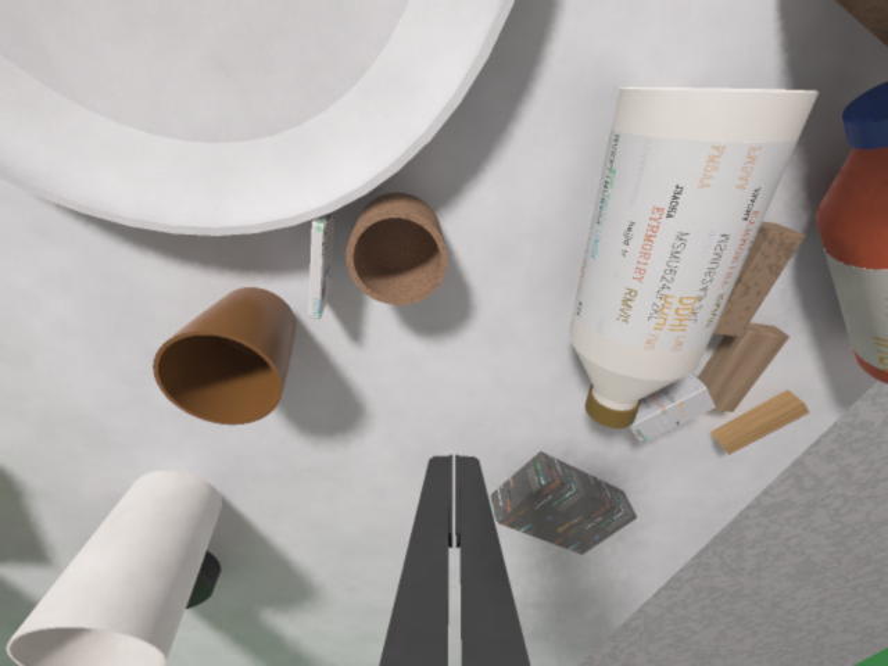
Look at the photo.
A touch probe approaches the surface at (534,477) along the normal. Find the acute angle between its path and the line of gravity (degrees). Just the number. 90
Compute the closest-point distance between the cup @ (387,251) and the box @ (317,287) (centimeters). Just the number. 1.1
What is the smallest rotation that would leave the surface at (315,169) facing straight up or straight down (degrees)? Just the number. 27
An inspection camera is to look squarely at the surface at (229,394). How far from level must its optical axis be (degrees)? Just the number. 6
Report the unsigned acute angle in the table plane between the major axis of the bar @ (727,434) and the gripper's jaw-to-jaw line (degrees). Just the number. 42
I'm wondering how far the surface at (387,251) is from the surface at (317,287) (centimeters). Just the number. 4.4
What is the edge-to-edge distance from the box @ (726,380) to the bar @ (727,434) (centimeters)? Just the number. 2.9
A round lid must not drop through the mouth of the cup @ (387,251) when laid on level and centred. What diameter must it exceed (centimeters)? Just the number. 4.1
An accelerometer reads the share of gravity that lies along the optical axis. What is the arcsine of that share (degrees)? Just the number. 57
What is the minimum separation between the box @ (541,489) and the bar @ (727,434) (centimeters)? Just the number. 8.6
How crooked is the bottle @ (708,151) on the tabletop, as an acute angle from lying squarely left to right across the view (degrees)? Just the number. 89
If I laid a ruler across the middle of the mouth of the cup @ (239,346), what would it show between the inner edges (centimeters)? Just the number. 5.3
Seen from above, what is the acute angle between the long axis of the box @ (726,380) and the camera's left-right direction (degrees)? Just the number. 80
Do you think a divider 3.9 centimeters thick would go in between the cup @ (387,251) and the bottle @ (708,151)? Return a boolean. true
